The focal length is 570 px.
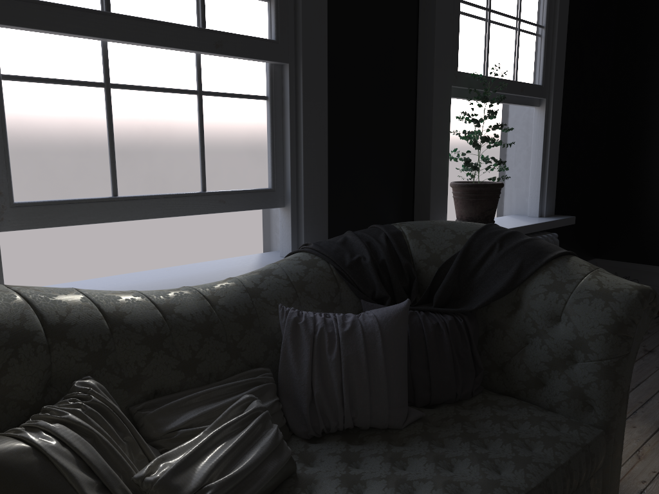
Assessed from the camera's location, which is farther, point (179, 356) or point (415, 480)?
point (179, 356)

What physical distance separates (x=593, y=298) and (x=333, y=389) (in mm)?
1095

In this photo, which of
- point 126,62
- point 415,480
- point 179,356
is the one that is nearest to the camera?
point 415,480

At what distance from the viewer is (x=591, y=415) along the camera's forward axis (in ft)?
7.36

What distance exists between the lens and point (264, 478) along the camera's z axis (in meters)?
1.61

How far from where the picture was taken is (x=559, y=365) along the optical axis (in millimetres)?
2313

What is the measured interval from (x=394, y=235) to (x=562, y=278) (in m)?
0.74

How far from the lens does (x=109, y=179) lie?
2.37 m

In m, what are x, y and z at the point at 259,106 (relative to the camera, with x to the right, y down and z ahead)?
(-0.35, -0.76, 2.85)

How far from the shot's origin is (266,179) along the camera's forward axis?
2934 mm

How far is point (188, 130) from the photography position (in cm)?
259

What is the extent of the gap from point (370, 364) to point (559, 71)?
12.3 feet

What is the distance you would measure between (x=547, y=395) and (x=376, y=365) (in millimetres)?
800

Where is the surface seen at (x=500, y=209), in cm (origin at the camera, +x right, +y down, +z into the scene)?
(157, -45, 526)

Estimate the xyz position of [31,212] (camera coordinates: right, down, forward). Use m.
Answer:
(-1.12, -0.17, 2.15)

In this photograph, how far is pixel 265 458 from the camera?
165 cm

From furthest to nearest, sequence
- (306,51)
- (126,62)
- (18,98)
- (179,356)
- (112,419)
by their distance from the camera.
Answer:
1. (306,51)
2. (126,62)
3. (18,98)
4. (179,356)
5. (112,419)

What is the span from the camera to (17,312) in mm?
1598

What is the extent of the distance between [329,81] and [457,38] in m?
1.14

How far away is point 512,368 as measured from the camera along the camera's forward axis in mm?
2460

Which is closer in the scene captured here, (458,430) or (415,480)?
(415,480)

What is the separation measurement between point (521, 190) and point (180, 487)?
4365 mm

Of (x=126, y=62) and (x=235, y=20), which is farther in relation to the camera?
(x=235, y=20)
